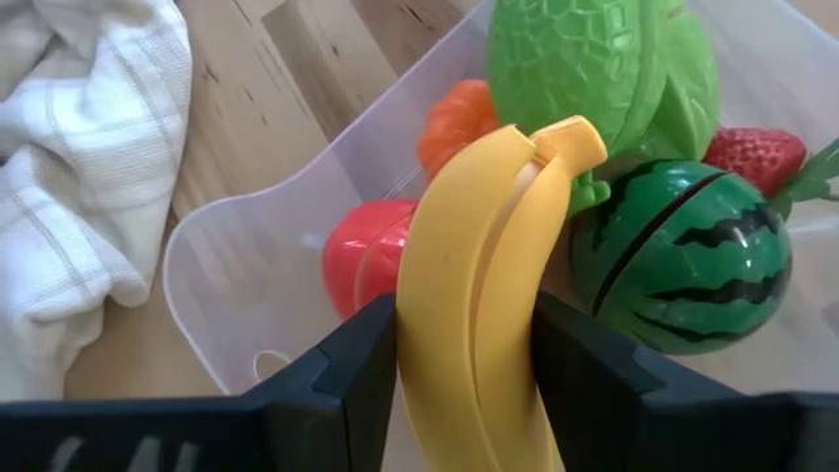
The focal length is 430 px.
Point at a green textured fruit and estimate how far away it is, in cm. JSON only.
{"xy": [683, 249], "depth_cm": 10.9}
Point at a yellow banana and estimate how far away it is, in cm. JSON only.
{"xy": [488, 220], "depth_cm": 8.6}
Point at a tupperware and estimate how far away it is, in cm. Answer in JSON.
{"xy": [254, 314], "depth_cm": 19.9}
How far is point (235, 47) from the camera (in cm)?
21.5
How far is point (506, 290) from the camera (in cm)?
8.6
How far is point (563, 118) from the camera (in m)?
0.110
